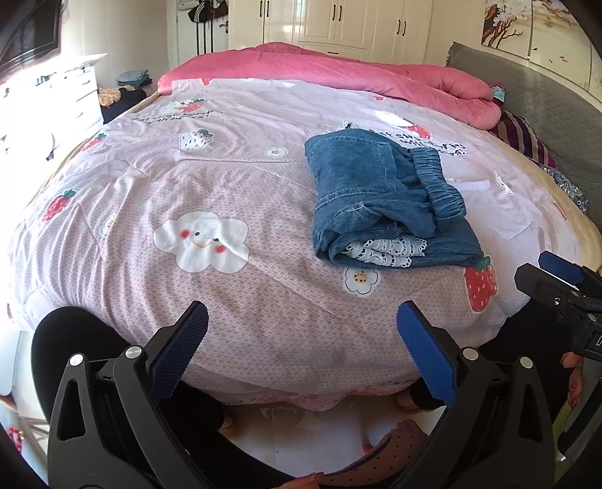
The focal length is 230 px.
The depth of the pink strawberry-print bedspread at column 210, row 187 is 26.7 cm.
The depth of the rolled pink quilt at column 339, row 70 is 65.3 cm.
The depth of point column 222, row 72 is 65.2 cm.
